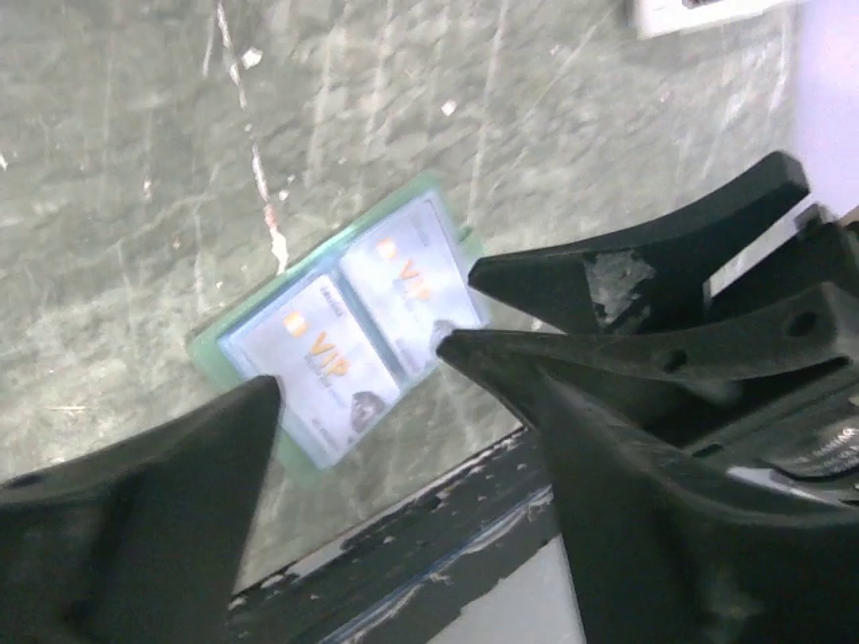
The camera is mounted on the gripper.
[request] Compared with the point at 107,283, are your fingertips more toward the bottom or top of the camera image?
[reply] The fingertips are closer to the bottom edge than the point at 107,283.
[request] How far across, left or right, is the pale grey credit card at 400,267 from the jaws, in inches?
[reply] Just about 0.7 in left.
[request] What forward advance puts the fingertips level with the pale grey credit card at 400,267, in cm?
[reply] Looks like 12.4 cm.
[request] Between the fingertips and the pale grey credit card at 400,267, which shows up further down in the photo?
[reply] In the photo, the fingertips appear further down.
